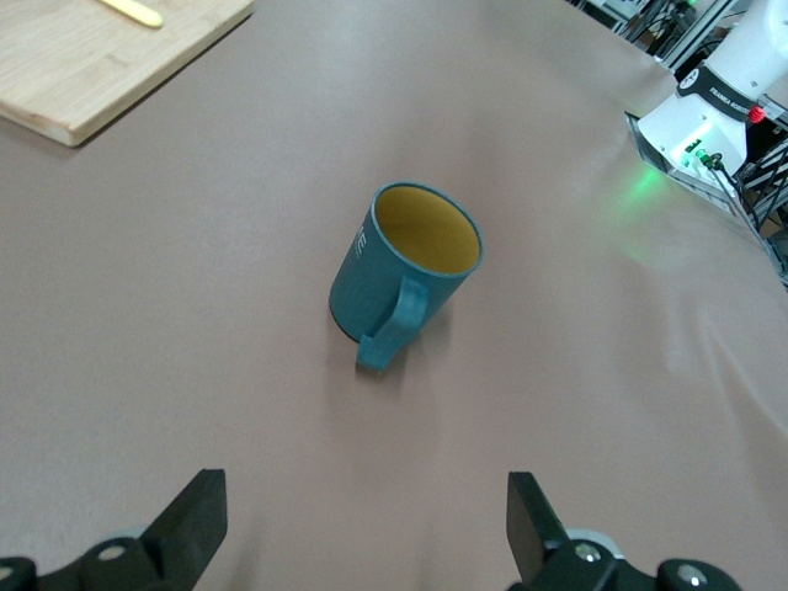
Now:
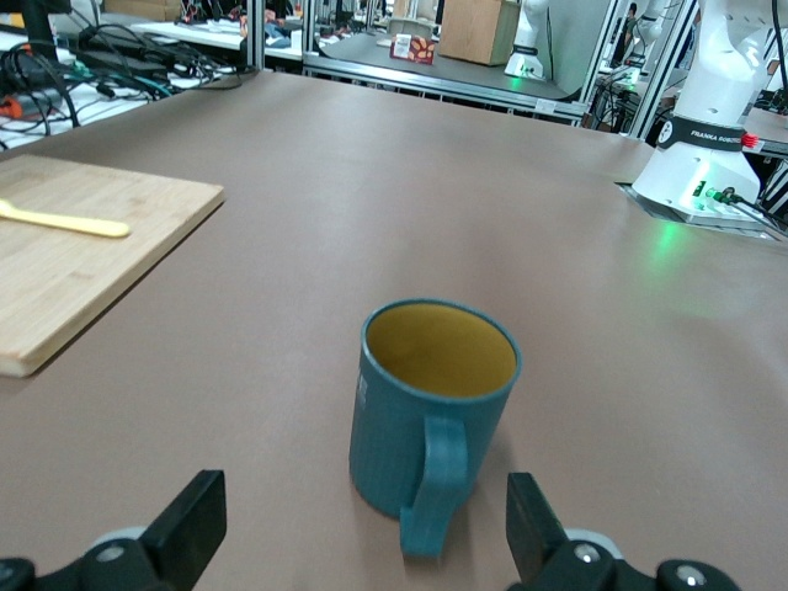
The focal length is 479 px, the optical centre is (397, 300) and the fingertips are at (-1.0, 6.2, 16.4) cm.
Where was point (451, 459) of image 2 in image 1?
[413, 311]
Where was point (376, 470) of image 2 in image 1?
[352, 304]
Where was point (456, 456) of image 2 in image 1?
[417, 309]
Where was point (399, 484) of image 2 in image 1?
[367, 318]
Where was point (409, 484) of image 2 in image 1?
[375, 320]
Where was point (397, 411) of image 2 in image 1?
[383, 267]
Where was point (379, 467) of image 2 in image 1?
[356, 302]
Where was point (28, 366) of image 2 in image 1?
[75, 138]
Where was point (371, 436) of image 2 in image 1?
[357, 278]
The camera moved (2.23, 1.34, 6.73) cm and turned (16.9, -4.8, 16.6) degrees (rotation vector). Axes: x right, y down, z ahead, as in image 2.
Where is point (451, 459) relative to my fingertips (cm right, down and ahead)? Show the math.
Same point in image 1: (413, 311)
Lens distortion: small
With the camera's turn undone = (413, 311) rotated by (-16.9, 4.8, -16.6) degrees = (479, 445)
Shift in x = 479 - 451 = 28 px
Pixels from centre = 479 - 397 = 82 px
Depth = (focal length * move right - pixels from centre * move ahead) / shift = (479 * 2.23 - 82 * 6.73) / 28 = (1068.17 - 551.86) / 28 = 516.31 / 28 = 18.4 cm
Right of the camera = (x - centre x) * depth / focal length = (451 - 397) * 18.4 / 479 = 2.1 cm
Down from the camera = (y - centre y) * depth / focal length = (459 - 300) * 18.4 / 479 = 6.1 cm
From the fingertips = (right, down, depth) - fingertips = (2.1, 6.1, 18.4) - (-1.0, 6.2, 16.4) = (3.1, -0.1, 2.0) cm
Between the fingers? no
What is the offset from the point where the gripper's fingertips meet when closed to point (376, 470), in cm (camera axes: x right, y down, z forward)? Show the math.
Same point in image 1: (352, 304)
Lens distortion: small
With the camera's turn undone = (352, 304) rotated by (-16.9, 4.8, -16.6) degrees = (415, 455)
Shift in x = 415 - 376 = 39 px
Pixels from centre = 415 - 397 = 18 px
Depth = (focal length * move right - pixels from centre * move ahead) / shift = (479 * 2.23 - 18 * 6.73) / 39 = (1068.17 - 121.14) / 39 = 947.03 / 39 = 24.3 cm
Right of the camera = (x - centre x) * depth / focal length = (376 - 397) * 24.3 / 479 = -1.1 cm
Down from the camera = (y - centre y) * depth / focal length = (470 - 300) * 24.3 / 479 = 8.6 cm
From the fingertips = (right, down, depth) - fingertips = (-1.1, 8.6, 24.3) - (-1.0, 6.2, 16.4) = (-0.1, 2.4, 7.9) cm
Between the fingers? no
